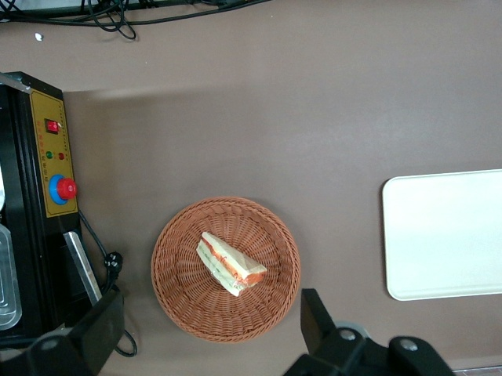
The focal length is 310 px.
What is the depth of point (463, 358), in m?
0.656
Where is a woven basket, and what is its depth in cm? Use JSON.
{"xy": [192, 298], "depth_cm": 63.9}
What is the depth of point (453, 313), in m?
0.653
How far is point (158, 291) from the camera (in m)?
0.600
